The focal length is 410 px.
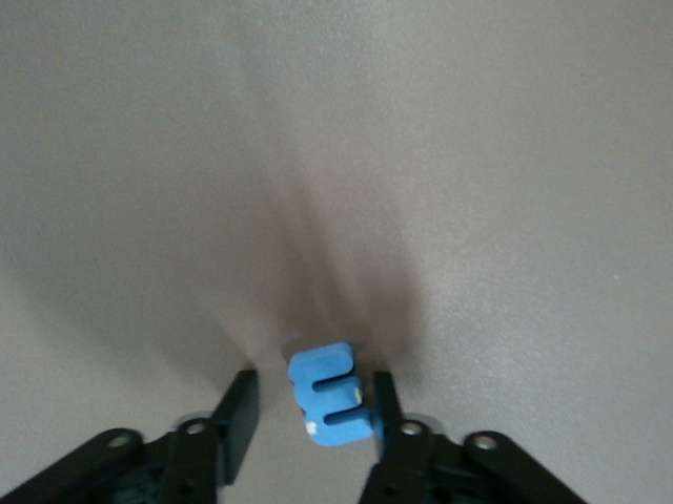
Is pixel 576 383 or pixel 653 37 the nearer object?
pixel 653 37

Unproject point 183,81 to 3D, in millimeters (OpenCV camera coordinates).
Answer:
(-51, -58, 133)

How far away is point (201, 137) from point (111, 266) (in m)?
0.057

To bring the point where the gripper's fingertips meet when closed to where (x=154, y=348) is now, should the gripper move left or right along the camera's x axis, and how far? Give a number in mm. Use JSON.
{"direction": "left", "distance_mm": 59}

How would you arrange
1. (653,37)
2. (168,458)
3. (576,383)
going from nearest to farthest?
(168,458)
(653,37)
(576,383)

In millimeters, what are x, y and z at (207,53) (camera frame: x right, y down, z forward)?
(-43, -66, 131)

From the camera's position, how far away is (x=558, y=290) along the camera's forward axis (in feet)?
0.475

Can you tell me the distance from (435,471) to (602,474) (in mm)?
100

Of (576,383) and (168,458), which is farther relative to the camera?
(576,383)

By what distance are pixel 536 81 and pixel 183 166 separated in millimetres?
121

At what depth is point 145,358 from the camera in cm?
15.2

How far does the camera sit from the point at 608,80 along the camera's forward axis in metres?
0.131

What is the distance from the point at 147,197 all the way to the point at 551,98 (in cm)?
14.0

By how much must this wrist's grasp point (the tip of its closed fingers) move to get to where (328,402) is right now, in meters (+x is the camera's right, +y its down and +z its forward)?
(0.006, -0.010, -0.019)

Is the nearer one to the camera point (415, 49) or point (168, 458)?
point (168, 458)

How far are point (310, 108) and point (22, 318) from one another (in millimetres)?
130

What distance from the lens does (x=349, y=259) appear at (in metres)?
0.144

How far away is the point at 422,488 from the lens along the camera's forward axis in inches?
3.36

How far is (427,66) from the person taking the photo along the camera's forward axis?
0.131 meters

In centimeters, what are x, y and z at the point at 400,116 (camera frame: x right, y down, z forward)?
(2.0, -4.6, 13.4)

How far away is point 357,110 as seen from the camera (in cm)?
13.4

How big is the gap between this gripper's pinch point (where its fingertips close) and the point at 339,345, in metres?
0.036

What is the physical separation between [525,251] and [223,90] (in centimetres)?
11.6

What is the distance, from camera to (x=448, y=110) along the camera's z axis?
0.439 ft

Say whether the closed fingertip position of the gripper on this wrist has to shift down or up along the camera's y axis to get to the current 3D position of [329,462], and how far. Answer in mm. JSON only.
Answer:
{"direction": "down", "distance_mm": 19}

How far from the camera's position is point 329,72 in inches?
5.20

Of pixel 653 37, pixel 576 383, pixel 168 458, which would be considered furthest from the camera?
pixel 576 383
